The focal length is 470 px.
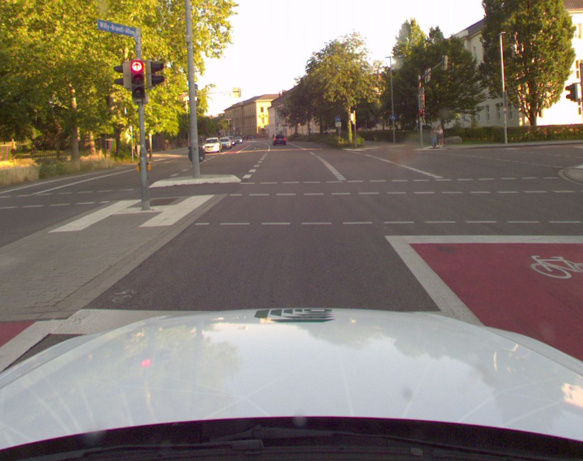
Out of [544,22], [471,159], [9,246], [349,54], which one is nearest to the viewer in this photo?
[9,246]

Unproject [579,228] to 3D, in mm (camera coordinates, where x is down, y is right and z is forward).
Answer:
(-63, 4432, 7467)

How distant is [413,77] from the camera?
4495 centimetres

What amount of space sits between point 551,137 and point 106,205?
36117mm

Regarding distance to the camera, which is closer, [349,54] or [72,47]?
[72,47]

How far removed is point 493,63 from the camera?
138 ft

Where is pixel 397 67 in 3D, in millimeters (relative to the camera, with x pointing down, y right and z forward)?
(-18418, 12215, 52042)

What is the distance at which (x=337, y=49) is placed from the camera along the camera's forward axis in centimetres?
4086

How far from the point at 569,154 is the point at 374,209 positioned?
753 inches

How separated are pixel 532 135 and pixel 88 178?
107ft

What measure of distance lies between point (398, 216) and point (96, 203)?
780 cm

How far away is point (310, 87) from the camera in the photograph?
145ft

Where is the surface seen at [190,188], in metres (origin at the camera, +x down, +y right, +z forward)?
(-1.28, -3.09, 14.49)

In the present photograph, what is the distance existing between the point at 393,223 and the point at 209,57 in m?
34.3

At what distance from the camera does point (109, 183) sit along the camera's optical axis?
1801 cm

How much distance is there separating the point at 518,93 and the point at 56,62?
124 feet

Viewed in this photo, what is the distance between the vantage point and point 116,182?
59.2ft

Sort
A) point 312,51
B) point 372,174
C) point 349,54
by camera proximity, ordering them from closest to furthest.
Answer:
1. point 372,174
2. point 349,54
3. point 312,51

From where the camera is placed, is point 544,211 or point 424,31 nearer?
point 544,211

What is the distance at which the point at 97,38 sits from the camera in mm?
26167

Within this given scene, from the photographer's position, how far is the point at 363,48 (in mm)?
42360

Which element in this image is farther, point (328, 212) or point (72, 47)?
point (72, 47)

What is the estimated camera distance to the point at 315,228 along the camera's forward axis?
7.77 metres
